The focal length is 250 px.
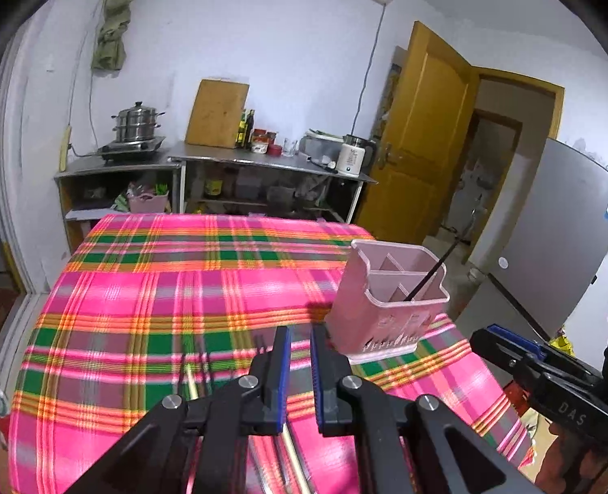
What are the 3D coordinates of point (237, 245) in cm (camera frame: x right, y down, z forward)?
(-13.9, -0.5, 51.2)

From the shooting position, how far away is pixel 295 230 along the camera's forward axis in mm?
647

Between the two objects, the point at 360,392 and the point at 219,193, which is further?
the point at 219,193

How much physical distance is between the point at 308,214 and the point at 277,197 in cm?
24.3

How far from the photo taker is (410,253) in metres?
0.371

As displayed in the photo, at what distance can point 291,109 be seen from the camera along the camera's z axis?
59.62 inches

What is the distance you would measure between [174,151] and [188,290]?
3.617 ft

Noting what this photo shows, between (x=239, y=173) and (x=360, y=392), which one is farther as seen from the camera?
(x=239, y=173)

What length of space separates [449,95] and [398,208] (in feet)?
3.352

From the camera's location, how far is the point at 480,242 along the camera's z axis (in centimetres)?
254.6

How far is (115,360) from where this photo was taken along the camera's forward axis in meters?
0.217

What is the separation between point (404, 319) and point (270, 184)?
1475 millimetres

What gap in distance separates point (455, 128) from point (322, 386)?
2164 mm

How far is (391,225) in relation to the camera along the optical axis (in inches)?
73.13

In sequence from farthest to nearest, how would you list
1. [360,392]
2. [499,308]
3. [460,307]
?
[460,307] > [499,308] > [360,392]

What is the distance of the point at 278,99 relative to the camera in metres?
1.450

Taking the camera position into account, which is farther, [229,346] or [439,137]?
[439,137]

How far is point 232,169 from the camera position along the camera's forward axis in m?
1.491

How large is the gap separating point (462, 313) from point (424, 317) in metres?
1.090

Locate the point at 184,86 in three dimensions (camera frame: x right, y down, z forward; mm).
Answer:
(-741, -1032, 1201)

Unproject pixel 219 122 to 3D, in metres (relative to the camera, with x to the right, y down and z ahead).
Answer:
(-0.520, -0.785, 1.356)

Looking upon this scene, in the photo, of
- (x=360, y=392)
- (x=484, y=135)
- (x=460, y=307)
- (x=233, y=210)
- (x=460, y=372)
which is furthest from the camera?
(x=484, y=135)

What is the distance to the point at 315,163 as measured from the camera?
1.499 meters
